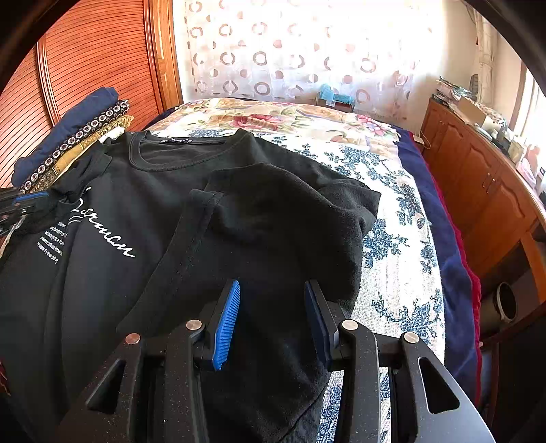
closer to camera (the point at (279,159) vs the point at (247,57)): The point at (279,159)
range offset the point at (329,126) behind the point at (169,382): 0.86 m
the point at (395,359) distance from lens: 0.06 m
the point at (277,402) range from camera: 0.07 m
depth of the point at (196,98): 1.79 m
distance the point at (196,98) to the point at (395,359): 2.40 m
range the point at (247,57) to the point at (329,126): 1.26 m
